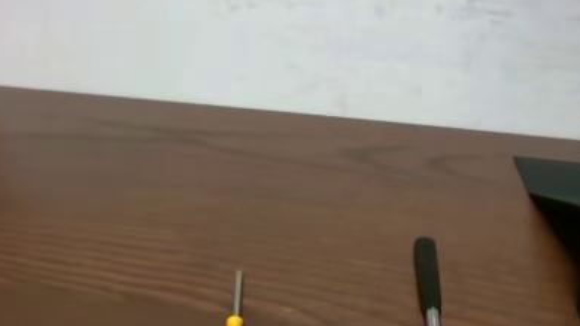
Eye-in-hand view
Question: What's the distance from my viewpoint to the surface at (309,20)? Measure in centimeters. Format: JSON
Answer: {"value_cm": 57.6}

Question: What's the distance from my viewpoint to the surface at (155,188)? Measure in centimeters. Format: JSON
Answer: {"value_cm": 47.6}

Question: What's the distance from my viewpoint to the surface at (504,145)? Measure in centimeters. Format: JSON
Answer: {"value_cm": 55.6}

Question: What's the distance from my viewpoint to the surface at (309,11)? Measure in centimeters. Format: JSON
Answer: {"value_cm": 57.1}

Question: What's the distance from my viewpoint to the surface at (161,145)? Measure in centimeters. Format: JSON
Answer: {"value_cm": 55.7}

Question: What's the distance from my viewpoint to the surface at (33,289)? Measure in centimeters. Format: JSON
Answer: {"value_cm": 35.5}

